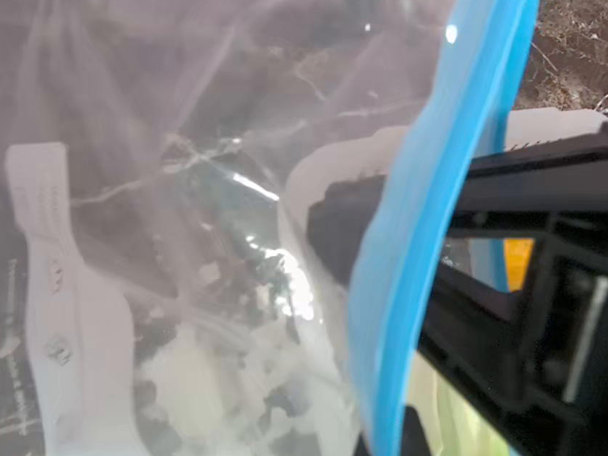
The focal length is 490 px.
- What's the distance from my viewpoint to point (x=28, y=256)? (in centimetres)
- About 30.0 centimetres.
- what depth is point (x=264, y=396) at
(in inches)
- About 12.4 inches.
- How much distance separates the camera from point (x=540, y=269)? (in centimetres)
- About 9.9 centimetres.
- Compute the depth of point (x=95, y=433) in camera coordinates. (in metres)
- About 0.292 metres.
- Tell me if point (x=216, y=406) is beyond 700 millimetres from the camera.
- No.
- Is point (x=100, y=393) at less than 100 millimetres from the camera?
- No.
